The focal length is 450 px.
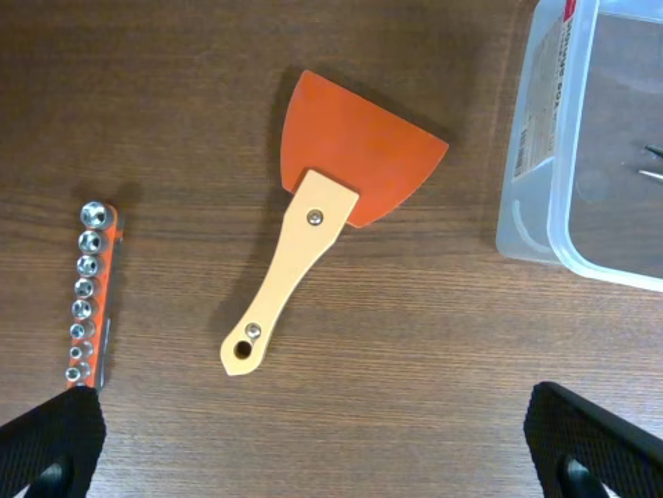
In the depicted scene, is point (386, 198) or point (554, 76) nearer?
point (554, 76)

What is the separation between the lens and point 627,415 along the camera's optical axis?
272 mm

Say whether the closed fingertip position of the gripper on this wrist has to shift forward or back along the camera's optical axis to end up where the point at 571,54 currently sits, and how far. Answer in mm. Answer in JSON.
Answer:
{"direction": "forward", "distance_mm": 91}

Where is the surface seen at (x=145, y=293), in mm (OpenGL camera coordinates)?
(-117, -28, -278)

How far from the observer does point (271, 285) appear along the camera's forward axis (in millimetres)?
261

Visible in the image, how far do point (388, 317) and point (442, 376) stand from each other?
1.90 inches

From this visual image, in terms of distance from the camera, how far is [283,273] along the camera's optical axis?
262 millimetres

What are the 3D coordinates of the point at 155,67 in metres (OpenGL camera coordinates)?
(-0.114, 0.118, -0.286)

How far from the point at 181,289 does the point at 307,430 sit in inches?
4.58

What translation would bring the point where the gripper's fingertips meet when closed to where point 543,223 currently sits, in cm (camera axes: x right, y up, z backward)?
(11.0, 4.7, -13.1)

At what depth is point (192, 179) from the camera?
0.281 m

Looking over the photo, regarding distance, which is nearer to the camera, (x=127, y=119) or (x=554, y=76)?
(x=554, y=76)

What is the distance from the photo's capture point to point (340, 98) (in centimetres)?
27.0

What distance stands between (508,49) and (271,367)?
24.8 cm

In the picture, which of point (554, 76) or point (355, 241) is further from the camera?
point (355, 241)

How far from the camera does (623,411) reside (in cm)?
27.2

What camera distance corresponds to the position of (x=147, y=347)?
0.276m

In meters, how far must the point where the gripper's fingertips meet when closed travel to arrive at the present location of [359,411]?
0.191

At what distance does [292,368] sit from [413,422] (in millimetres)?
81

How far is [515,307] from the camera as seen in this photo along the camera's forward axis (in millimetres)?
276

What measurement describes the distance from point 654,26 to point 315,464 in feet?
1.126

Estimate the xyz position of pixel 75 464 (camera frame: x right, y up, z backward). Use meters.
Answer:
(-0.049, -0.041, -0.084)

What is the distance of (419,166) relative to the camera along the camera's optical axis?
0.268m

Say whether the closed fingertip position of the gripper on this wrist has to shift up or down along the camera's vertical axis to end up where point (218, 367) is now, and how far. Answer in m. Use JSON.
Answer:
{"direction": "down", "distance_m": 0.039}

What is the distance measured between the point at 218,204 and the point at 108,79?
11.0 centimetres
